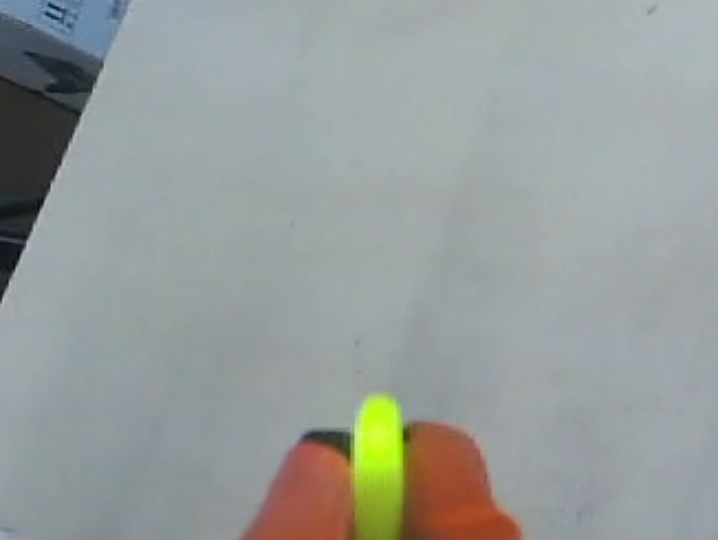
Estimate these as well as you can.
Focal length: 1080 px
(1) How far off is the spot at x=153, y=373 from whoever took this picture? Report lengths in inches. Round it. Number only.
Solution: 25
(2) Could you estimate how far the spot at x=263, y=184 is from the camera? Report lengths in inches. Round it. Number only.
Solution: 24
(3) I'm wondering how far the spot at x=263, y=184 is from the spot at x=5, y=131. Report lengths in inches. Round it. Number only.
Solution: 52
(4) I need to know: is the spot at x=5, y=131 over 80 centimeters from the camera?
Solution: Yes
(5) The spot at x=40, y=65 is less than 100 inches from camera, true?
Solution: Yes
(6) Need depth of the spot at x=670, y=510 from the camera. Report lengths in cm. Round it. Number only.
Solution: 37
